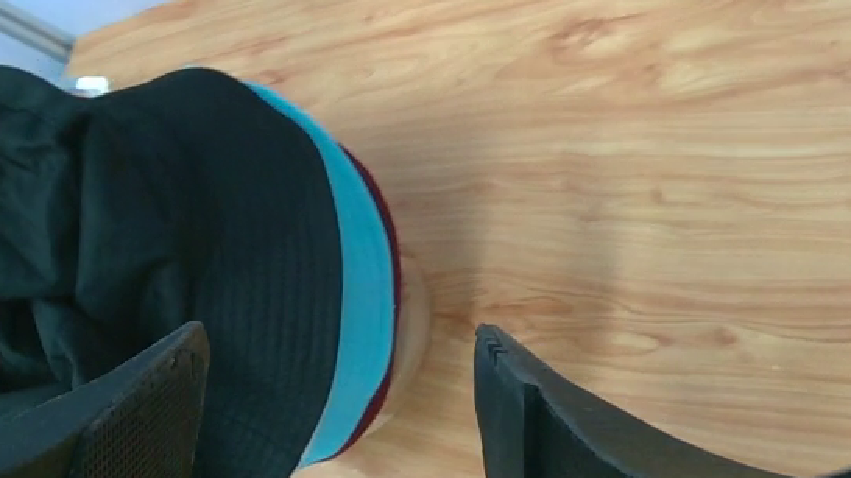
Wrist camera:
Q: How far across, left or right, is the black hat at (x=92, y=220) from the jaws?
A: Left 10 centimeters.
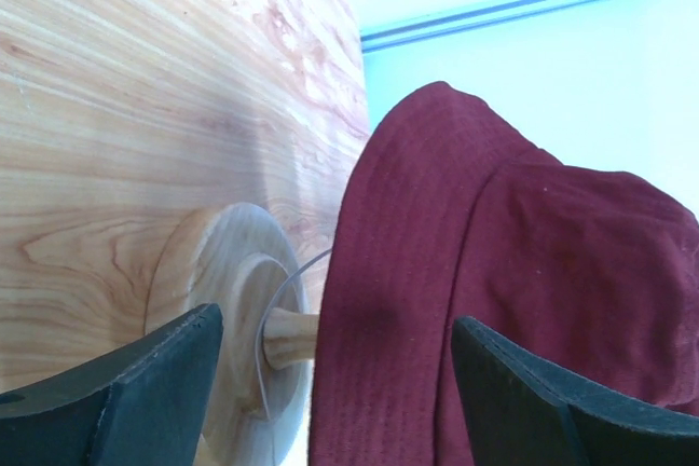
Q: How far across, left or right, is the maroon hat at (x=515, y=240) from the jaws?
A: Right 7 centimeters.
